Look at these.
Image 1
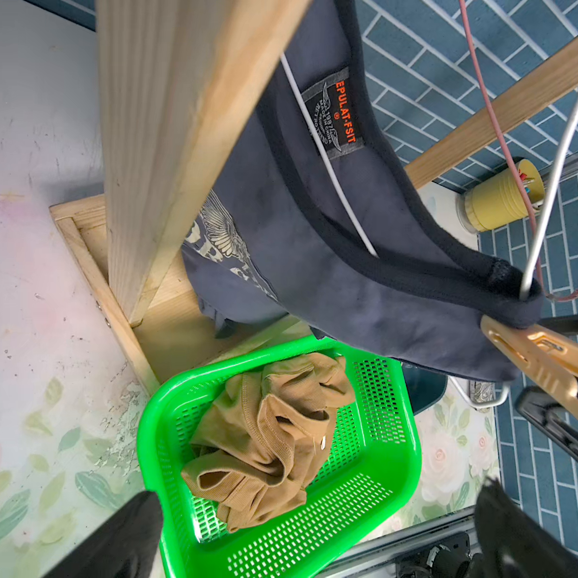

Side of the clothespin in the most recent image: right.
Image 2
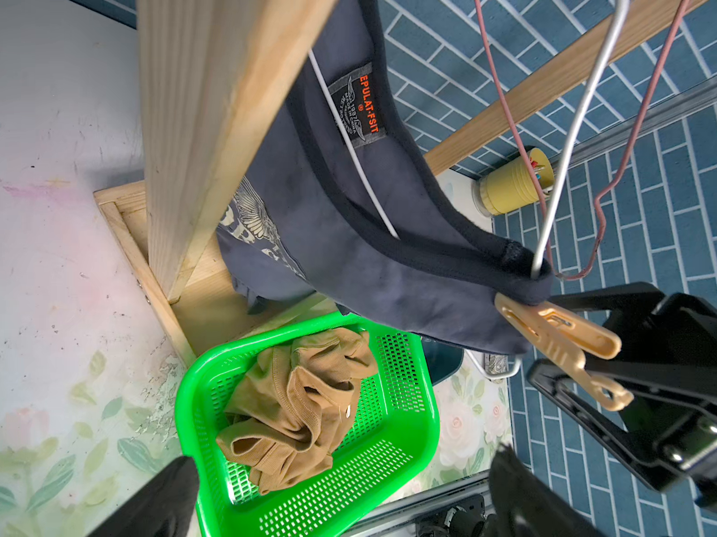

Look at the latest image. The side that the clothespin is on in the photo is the right.
